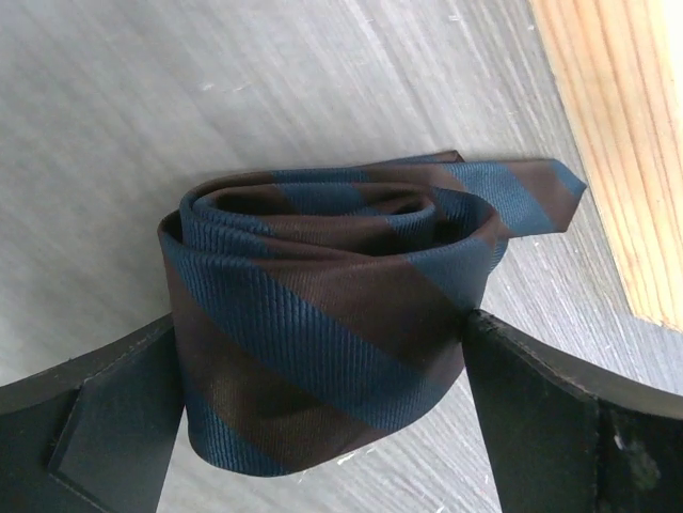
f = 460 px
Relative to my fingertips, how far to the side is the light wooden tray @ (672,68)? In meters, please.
0.123 m to the right
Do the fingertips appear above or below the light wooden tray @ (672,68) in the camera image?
Below
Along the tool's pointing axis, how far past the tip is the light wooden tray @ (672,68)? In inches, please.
About 2.9 in
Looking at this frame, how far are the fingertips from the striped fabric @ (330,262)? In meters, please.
About 0.048 m
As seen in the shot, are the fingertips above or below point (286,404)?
Above
